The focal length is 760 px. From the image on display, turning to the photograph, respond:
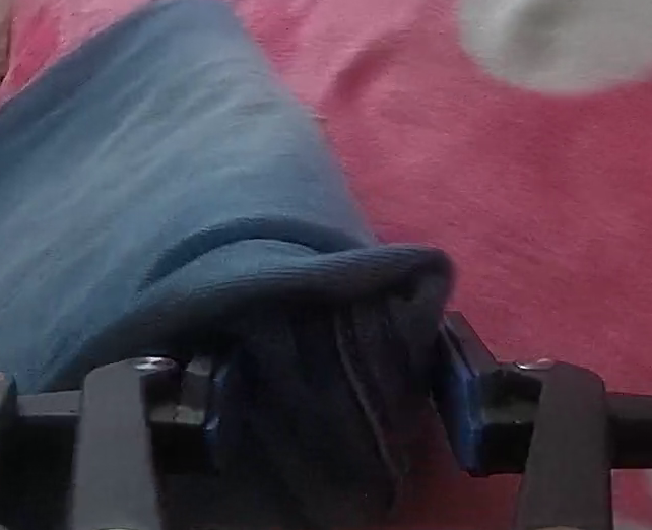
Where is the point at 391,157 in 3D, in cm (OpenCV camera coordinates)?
(2.1, -3.4, 23.7)

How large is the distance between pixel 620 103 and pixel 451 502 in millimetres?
116

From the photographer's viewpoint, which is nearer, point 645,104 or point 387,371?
point 387,371

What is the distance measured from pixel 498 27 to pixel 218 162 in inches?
4.58

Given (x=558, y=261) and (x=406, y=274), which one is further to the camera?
(x=558, y=261)

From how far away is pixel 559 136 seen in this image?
8.02 inches

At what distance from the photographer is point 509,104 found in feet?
0.723

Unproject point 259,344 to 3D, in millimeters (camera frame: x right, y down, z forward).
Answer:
(-12, 14, 133)

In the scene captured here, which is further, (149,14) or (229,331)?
(149,14)

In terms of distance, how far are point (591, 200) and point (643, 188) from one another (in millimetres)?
14

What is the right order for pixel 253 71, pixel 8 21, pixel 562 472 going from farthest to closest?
pixel 8 21
pixel 253 71
pixel 562 472

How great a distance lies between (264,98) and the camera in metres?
0.203

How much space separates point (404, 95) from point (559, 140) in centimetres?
6.3

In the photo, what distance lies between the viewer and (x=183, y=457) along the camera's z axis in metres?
0.100

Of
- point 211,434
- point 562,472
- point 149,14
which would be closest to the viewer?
point 562,472

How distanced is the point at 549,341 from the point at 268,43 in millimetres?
193

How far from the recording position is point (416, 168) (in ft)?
0.753

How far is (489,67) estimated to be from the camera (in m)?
0.233

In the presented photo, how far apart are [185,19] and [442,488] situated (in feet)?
0.626

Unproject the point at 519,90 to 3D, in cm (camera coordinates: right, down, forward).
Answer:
(5.9, -5.2, 22.1)

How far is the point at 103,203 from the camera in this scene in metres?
0.202

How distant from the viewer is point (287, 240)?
15.0 centimetres

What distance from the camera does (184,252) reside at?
0.159 meters
